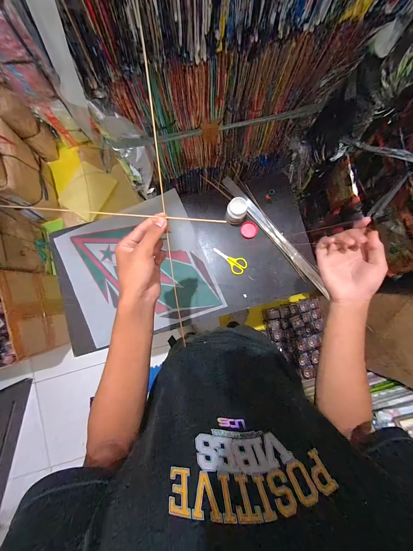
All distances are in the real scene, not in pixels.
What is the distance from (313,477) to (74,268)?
2.432 feet

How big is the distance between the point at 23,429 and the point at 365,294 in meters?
1.942

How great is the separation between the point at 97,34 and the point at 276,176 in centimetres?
65.8

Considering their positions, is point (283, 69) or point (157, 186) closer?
point (283, 69)

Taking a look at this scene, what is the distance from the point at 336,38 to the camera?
42.2 cm

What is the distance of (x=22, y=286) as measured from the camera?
1.053 metres

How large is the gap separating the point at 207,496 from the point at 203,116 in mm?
686

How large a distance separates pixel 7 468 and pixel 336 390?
189.2 centimetres

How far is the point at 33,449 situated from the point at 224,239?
173.6 centimetres

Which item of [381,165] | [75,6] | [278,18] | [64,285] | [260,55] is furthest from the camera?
[64,285]

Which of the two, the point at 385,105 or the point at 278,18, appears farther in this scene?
the point at 385,105

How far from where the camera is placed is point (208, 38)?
14.30 inches

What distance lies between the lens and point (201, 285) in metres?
0.660

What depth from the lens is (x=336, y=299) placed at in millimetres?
379

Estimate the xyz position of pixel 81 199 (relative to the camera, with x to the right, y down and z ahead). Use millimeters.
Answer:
(-848, -518, 1438)

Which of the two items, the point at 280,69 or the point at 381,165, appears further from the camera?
the point at 381,165

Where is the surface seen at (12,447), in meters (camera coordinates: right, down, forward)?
(-1.170, 1.039, 1.279)

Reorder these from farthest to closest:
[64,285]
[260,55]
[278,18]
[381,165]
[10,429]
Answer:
1. [10,429]
2. [64,285]
3. [381,165]
4. [260,55]
5. [278,18]

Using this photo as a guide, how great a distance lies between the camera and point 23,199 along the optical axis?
3.784ft

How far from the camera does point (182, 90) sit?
452mm

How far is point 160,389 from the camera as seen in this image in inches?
15.23

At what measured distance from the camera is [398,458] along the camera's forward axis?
25.3 cm

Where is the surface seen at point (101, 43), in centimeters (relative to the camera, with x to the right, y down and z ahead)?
(-16.5, -36.3, 33.2)
